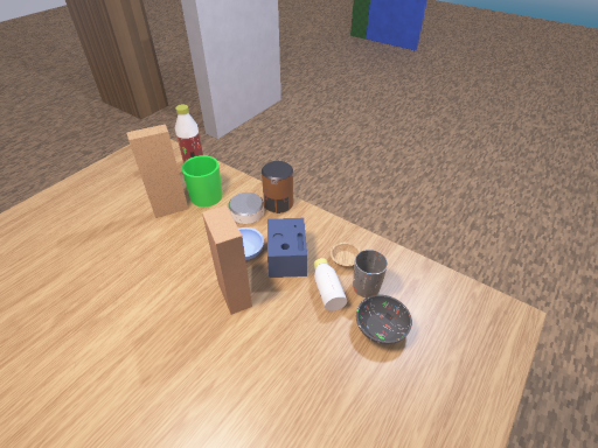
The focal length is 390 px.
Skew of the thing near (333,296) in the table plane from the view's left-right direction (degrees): 75
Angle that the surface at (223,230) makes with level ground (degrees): 0
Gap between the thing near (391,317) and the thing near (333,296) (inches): 1.0
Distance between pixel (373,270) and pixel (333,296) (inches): 4.7
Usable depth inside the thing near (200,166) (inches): 3.7
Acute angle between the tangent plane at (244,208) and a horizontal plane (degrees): 2
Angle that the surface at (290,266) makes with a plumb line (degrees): 0
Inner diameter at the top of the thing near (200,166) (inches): 3.1
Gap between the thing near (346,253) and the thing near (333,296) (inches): 0.6
